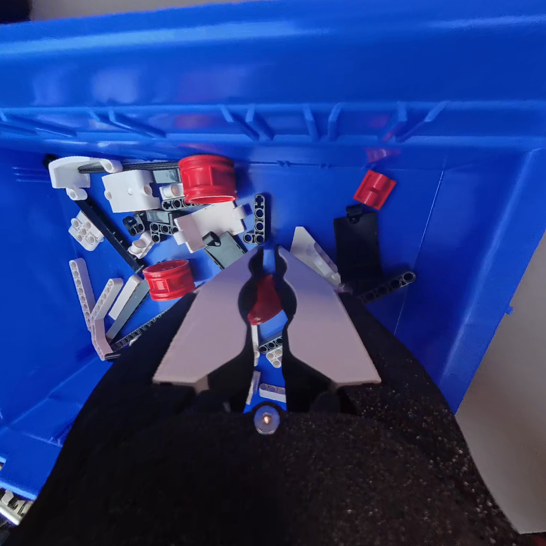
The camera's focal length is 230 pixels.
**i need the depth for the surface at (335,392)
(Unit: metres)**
0.064

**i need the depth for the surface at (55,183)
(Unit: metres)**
0.148

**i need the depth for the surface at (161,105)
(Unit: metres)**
0.067

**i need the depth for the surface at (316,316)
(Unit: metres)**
0.084

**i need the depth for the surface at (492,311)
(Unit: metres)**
0.092

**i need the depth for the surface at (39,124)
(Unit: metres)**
0.091

